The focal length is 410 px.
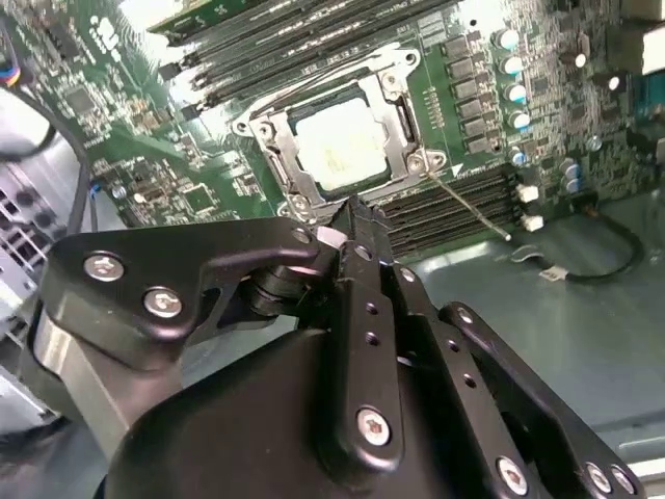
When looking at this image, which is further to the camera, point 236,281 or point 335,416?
point 236,281

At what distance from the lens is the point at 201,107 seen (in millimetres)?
216

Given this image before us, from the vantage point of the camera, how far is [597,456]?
83 millimetres

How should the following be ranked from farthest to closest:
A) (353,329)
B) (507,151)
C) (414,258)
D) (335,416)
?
(414,258), (507,151), (353,329), (335,416)

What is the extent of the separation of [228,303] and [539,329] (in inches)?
5.93

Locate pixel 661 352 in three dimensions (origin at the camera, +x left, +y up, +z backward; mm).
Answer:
(-124, -40, -153)

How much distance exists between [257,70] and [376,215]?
0.10 m

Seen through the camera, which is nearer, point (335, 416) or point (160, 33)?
point (335, 416)

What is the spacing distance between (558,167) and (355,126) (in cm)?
11.7

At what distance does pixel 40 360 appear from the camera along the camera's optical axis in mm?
73

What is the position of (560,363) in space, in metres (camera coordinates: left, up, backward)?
(-0.096, -0.048, -0.170)

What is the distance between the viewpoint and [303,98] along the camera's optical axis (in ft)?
0.69

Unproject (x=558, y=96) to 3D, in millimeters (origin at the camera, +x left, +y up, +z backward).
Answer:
(-117, 78, -210)

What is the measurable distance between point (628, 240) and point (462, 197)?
0.276 ft

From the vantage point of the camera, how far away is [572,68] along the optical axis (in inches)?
7.96

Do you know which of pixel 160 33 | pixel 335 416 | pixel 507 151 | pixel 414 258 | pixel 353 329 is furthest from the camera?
pixel 414 258

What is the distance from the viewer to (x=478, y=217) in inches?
9.75

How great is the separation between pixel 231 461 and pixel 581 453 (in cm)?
7.0

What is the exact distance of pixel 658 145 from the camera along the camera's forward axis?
219mm

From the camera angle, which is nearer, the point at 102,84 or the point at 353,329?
the point at 353,329

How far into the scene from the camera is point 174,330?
6.6 centimetres

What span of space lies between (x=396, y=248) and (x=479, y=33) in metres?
0.13

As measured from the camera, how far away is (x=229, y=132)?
0.22 meters
